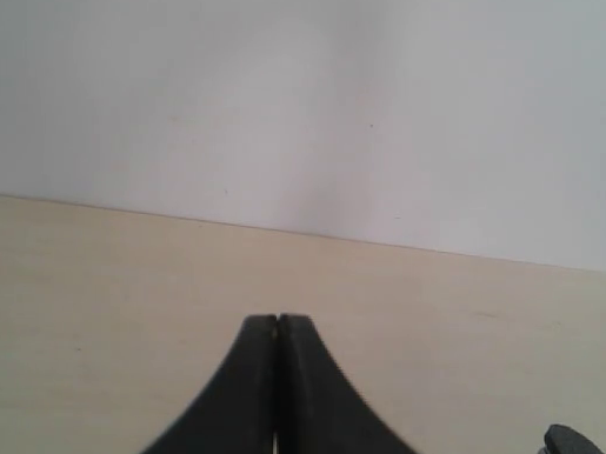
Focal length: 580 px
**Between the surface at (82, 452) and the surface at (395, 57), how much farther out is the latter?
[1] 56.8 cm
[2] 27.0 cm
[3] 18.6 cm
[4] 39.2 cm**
[2]

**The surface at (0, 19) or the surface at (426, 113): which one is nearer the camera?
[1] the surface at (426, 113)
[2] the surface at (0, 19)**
[2]

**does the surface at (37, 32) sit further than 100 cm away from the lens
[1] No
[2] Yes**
[1]

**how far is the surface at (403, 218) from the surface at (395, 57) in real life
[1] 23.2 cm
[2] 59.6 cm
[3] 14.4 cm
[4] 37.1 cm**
[1]

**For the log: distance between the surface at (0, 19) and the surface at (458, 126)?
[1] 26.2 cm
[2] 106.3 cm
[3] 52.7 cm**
[3]

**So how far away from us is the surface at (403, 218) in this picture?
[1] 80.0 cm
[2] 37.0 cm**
[1]

